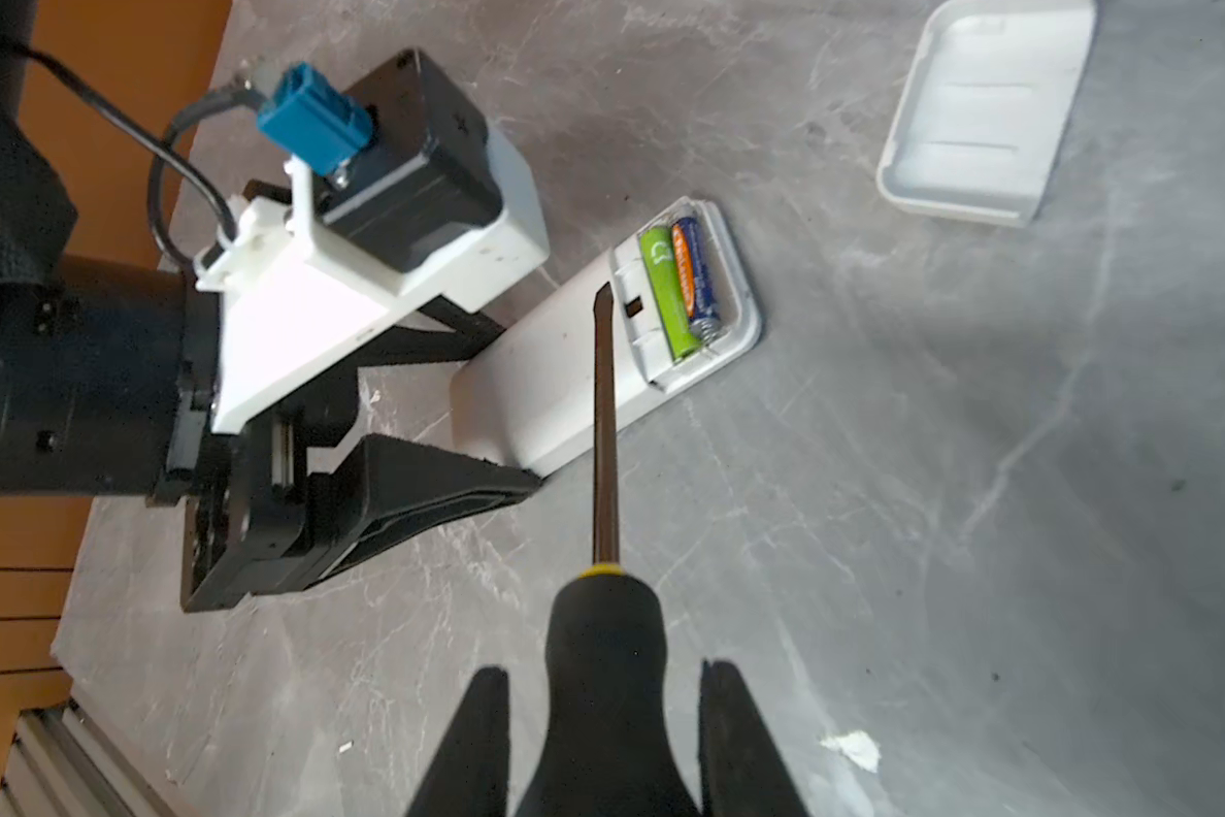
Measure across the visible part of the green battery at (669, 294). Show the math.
Real size ≈ 4.2 cm
Endpoints: (651, 229), (687, 356)
Size in the image = √((687 - 651)² + (356 - 229)²) = 132 px
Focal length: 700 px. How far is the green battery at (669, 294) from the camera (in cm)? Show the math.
Distance from the camera = focal length × real size / size in the image = 700 × 4.2 / 132 = 22.3 cm
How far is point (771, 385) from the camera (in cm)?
20.3
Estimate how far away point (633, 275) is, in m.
0.228
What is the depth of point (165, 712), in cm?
39.7
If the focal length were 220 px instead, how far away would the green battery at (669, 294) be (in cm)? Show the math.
Distance from the camera = focal length × real size / size in the image = 220 × 4.2 / 132 = 7.0 cm
